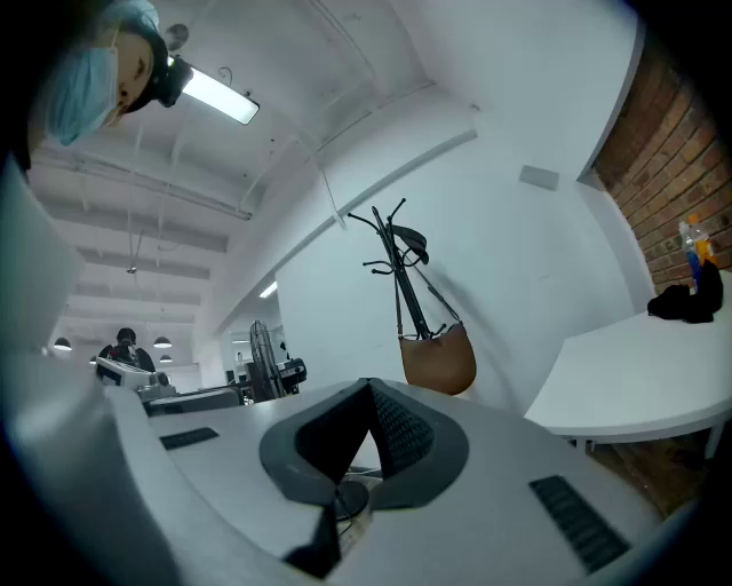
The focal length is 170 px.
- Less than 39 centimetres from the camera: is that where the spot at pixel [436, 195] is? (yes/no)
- No
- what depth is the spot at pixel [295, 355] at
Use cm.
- I'd estimate 142.6 centimetres.
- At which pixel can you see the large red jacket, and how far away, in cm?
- I don't see a large red jacket.
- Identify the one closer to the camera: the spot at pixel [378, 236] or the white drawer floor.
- I don't see the white drawer floor anywhere in the frame.
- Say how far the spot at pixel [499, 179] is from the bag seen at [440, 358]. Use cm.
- Estimated: 104.0 centimetres.
